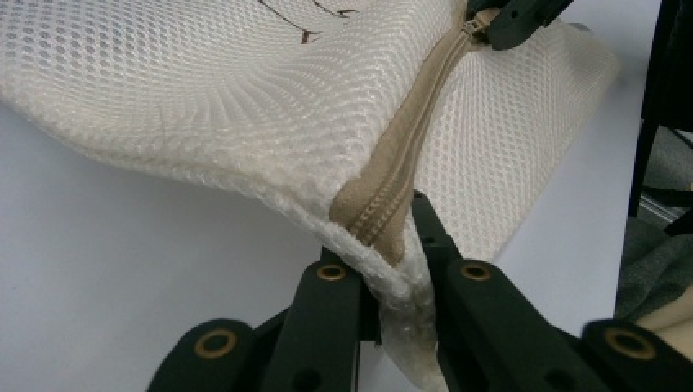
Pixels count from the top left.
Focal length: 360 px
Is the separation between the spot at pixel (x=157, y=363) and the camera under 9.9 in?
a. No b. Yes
b.
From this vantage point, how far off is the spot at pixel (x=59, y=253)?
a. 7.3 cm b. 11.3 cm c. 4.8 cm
b.
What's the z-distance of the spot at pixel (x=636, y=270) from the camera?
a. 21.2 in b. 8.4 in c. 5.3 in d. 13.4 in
b.
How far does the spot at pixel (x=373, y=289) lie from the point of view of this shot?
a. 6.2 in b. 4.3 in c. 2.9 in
c.
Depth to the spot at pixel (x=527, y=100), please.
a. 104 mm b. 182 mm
b.
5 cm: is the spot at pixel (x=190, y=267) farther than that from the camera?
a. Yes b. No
a.
